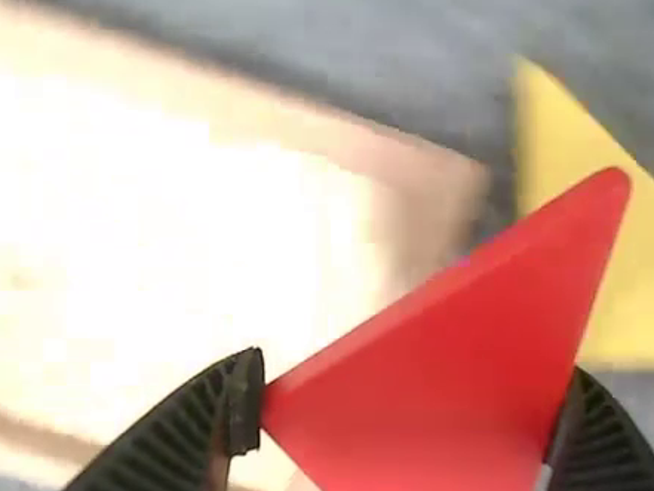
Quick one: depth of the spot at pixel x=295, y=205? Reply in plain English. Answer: The distance from the camera to the spot at pixel x=295, y=205 comes out to 15.8 centimeters.
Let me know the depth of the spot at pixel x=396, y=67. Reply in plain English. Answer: From the lens, the spot at pixel x=396, y=67 is about 14.6 centimeters away.
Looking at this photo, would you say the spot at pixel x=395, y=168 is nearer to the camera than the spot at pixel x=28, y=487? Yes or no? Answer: Yes.
